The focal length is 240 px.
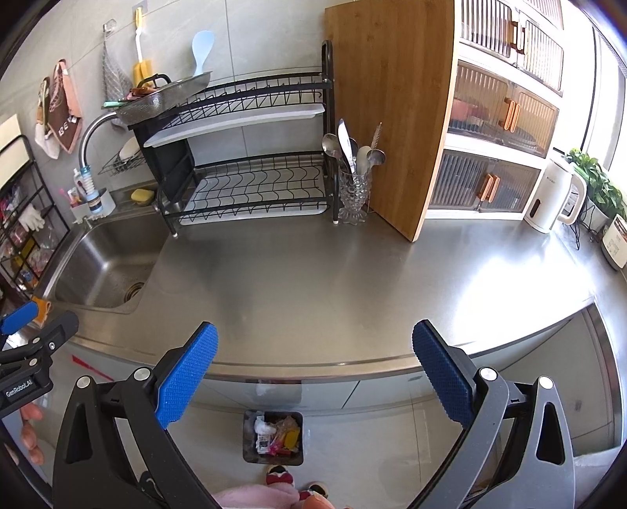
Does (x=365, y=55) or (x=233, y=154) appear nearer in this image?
(x=365, y=55)

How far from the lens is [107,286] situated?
70.7 centimetres

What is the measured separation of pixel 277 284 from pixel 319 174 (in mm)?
337

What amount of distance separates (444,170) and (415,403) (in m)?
1.001

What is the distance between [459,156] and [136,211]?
0.969 m

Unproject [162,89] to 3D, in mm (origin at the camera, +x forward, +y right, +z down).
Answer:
(261, -243, -272)

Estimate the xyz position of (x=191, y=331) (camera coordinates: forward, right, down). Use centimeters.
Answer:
(36.8, -21.1, 13.0)

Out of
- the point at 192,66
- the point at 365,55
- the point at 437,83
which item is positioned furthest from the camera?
the point at 192,66

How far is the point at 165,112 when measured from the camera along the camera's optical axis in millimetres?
309

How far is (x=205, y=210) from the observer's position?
47.9 cm

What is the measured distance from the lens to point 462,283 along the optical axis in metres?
0.412

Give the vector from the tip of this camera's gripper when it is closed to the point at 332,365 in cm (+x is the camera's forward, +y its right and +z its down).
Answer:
(19.9, 2.8, 12.3)

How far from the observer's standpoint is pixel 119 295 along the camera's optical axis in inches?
27.23

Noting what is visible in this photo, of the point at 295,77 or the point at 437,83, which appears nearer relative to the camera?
the point at 437,83

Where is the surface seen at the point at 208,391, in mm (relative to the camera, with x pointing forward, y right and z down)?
(588, -311, 401)

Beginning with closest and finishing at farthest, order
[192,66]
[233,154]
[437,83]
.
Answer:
[437,83]
[192,66]
[233,154]

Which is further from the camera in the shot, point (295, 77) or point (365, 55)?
point (295, 77)

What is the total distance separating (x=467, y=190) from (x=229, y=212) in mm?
573

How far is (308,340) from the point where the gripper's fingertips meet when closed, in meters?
0.247

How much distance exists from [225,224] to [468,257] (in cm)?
57.3

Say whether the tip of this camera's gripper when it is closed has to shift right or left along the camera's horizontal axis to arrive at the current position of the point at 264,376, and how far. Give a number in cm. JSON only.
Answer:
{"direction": "left", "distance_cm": 7.3}

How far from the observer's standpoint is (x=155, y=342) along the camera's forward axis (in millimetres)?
349

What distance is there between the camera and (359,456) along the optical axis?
0.760 m

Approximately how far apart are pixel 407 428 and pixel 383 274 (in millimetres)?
886

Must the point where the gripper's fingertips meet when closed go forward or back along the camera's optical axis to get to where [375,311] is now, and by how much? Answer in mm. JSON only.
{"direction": "forward", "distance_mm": 257}

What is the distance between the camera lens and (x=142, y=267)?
0.776m

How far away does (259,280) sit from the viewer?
440 millimetres
